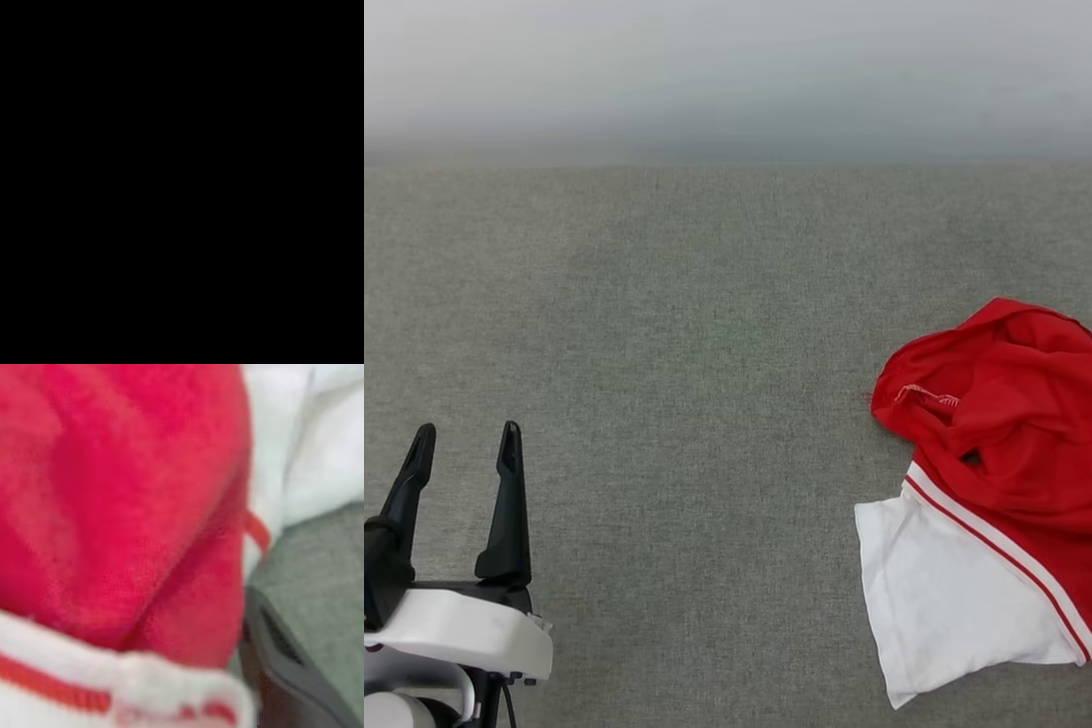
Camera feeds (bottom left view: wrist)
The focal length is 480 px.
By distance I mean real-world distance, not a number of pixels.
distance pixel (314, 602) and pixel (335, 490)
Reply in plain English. Close to 28 millimeters.
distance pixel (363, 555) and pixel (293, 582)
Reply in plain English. Close to 18 millimeters.
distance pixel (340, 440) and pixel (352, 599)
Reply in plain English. Close to 38 millimeters.
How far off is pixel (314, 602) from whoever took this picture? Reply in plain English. Around 118 millimeters.
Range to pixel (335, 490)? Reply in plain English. About 119 millimeters from the camera.
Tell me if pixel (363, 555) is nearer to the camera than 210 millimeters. yep
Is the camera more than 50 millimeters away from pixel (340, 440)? yep
